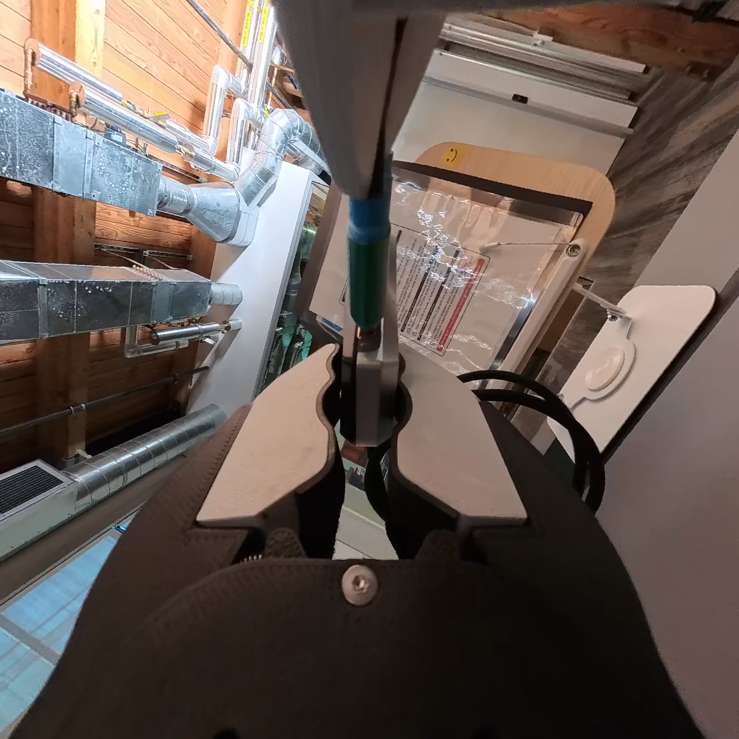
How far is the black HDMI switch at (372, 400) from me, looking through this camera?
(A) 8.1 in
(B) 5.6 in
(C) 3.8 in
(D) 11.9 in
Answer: C
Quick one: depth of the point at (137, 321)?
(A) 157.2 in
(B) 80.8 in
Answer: B
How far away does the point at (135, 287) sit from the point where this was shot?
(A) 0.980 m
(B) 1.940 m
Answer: B
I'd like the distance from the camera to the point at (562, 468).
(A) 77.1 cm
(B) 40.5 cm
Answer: B
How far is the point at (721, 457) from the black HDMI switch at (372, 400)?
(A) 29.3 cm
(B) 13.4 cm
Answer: A
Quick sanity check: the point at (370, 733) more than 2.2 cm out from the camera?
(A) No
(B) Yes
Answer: B
